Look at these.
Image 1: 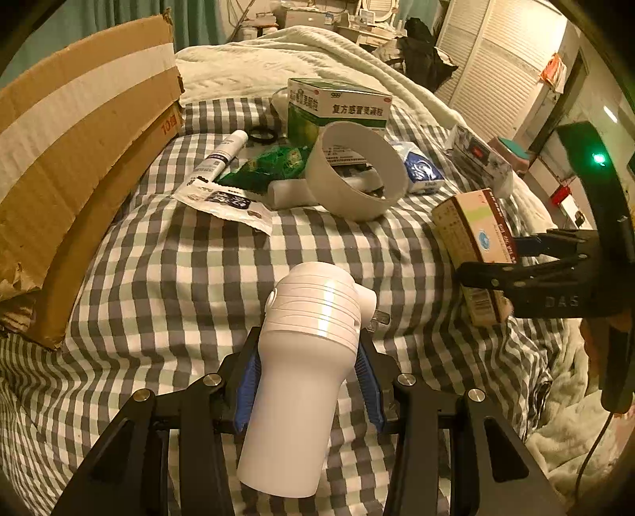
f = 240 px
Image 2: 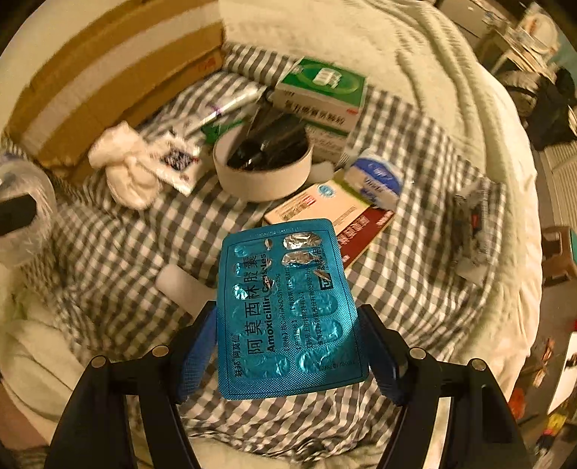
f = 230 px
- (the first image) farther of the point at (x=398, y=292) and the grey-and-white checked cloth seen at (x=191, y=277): the point at (x=398, y=292)
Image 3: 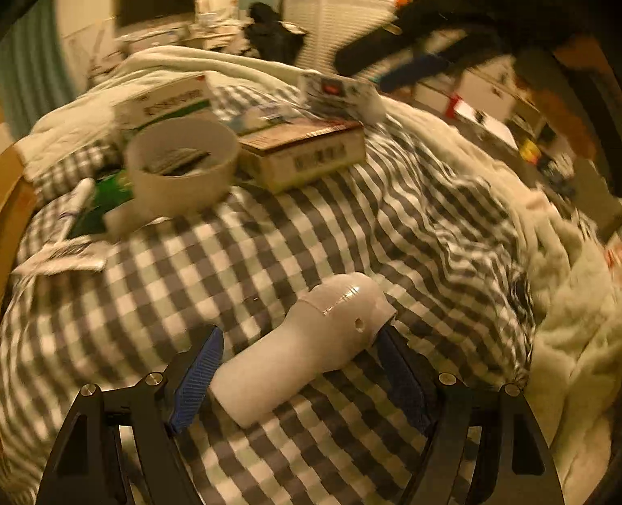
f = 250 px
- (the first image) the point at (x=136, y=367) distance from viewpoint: 11.8 cm
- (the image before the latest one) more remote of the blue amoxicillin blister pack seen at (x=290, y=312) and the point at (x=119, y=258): the point at (x=119, y=258)
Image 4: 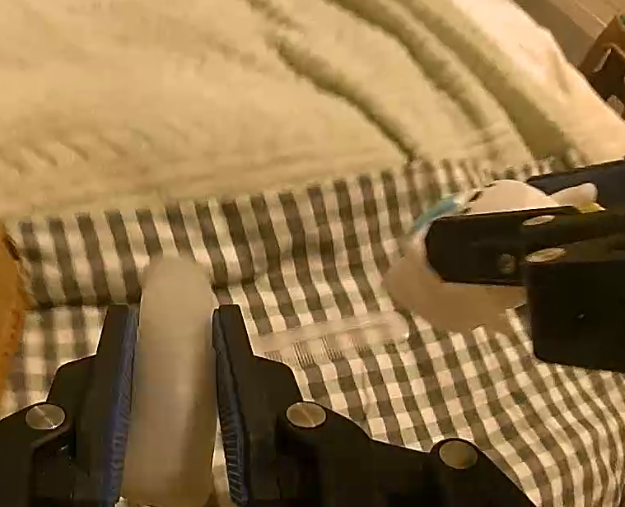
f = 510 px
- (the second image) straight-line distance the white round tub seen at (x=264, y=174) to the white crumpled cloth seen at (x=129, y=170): 13.9 cm
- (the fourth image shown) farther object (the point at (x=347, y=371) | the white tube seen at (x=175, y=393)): the point at (x=347, y=371)
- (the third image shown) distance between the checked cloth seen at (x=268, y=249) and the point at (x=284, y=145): 6.0 cm
